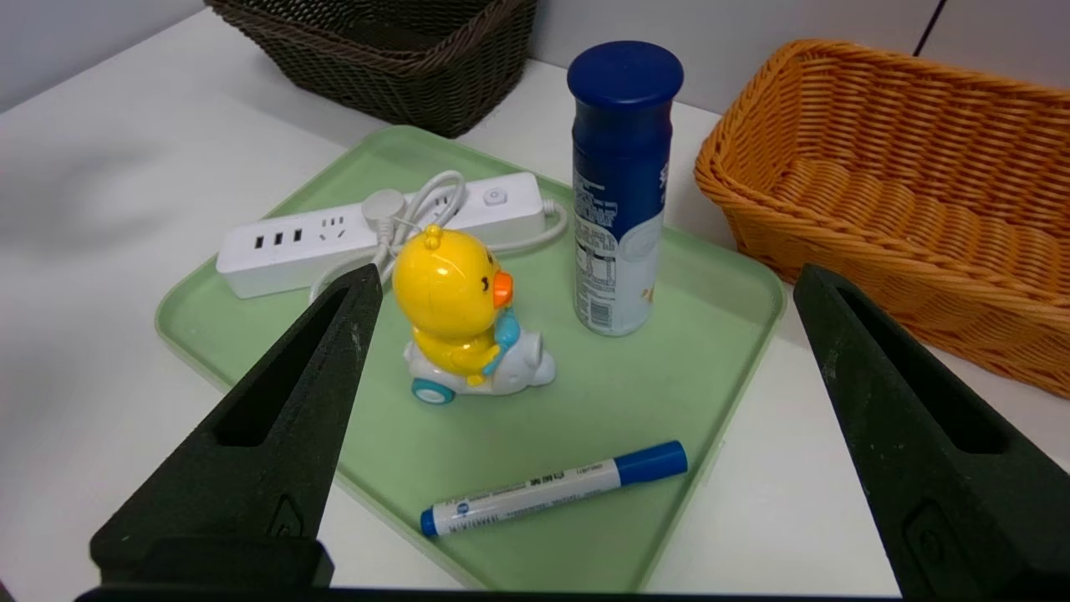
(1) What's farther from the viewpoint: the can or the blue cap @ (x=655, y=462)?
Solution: The blue cap
